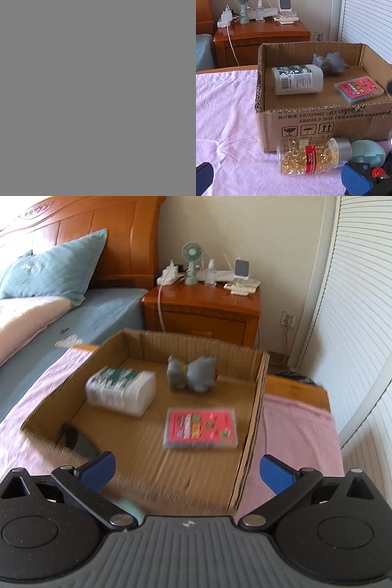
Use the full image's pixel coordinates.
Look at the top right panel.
**Question:** What's the end-to-end length of the white bottle at (x=296, y=79)?
[A] 0.033 m [B] 0.083 m [C] 0.133 m [D] 0.052 m
**Answer:** [B]

**Question:** Say the depth of the white bottle at (x=296, y=79).
[A] 0.321 m [B] 0.216 m
**Answer:** [A]

**Question:** distance camera the grey toy at (x=329, y=62)
[A] 0.082 m [B] 0.179 m [C] 0.390 m
**Answer:** [C]

**Question:** The teal case at (x=367, y=151) and the grey toy at (x=329, y=62): distance?
[A] 0.389 m [B] 0.699 m [C] 0.216 m
**Answer:** [C]

**Question:** Can you tell how far the pink card case at (x=359, y=90) is from the camera?
[A] 2.976 m [B] 1.444 m [C] 0.700 m [D] 0.340 m
**Answer:** [D]

